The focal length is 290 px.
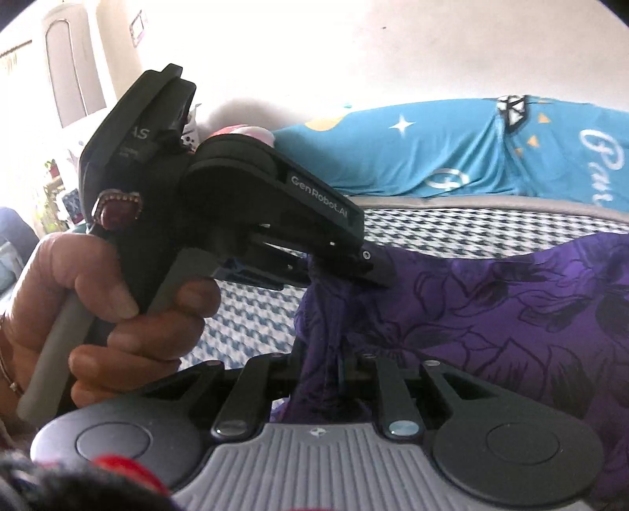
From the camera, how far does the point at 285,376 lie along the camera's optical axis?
8.7cm

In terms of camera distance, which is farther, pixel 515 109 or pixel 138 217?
pixel 515 109

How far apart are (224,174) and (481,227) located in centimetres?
36.1

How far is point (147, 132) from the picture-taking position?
10.2cm

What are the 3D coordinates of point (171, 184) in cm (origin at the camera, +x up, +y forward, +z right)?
(3.4, 10.1, -5.7)

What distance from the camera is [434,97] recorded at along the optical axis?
471 millimetres

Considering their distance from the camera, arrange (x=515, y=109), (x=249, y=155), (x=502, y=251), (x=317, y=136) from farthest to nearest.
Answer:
(x=317, y=136) > (x=515, y=109) > (x=502, y=251) > (x=249, y=155)

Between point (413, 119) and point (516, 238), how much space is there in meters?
0.281

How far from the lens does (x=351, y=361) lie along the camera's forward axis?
0.097 m

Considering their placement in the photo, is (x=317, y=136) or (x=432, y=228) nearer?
(x=432, y=228)

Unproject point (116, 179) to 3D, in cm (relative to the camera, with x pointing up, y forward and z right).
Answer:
(3.7, 9.4, -8.2)

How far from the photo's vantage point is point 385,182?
0.515 meters

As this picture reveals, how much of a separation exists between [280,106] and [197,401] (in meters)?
0.776

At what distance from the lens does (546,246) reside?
273 mm

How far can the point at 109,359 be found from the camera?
86 millimetres

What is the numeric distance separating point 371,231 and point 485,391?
0.378 meters

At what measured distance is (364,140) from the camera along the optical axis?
1.687 ft

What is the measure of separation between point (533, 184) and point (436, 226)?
0.617 ft

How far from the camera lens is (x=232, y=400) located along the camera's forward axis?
65 mm

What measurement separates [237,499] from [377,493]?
0.023 m

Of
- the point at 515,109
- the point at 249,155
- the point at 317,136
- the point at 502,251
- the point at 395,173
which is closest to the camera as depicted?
the point at 249,155

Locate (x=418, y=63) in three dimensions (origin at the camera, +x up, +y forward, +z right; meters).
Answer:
(0.413, 0.444, 0.201)

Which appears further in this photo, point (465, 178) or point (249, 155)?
point (465, 178)
